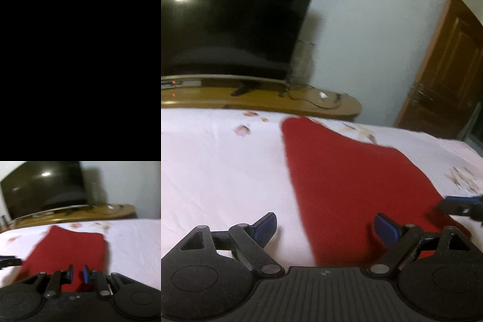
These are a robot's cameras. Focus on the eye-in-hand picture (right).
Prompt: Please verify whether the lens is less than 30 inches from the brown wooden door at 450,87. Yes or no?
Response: No

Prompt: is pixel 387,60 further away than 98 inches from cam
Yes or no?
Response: No

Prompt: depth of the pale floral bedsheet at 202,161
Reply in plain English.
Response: 8.4 inches or so.

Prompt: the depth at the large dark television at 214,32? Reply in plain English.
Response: The camera is 20.5 inches from the large dark television at 214,32.

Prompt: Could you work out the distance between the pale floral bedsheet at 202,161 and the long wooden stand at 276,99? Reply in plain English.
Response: Straight line: 23.3 inches.

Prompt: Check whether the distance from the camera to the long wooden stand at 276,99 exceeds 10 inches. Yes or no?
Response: Yes

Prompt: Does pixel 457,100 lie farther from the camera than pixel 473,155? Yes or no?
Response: Yes

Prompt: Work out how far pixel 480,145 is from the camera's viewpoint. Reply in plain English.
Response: I'd say 93.0 inches.

